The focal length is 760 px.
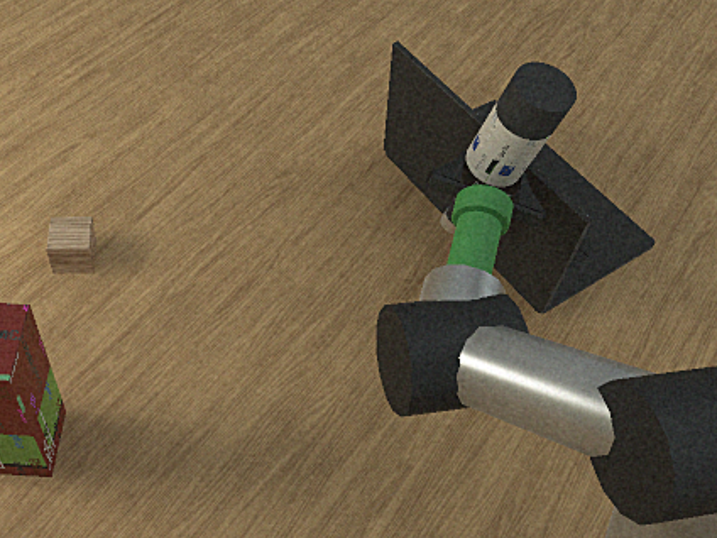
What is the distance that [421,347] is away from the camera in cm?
62.9

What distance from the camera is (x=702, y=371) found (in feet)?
1.833

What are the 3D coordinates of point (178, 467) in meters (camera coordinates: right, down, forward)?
(-0.190, 0.210, 0.790)

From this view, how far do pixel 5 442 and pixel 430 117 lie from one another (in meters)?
0.606

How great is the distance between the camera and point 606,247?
1055 millimetres

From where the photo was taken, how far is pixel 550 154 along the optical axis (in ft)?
3.763

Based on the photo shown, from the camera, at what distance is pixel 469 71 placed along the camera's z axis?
1.253 meters

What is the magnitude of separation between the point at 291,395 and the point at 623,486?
405mm

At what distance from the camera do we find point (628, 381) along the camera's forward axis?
1.782 feet

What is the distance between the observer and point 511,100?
28.08 inches

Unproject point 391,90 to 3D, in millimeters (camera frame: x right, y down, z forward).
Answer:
(41, -231, 998)

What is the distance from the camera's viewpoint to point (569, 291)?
1.001 m

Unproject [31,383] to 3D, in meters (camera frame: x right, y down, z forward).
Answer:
(-0.293, 0.102, 0.657)

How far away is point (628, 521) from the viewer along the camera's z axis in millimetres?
579
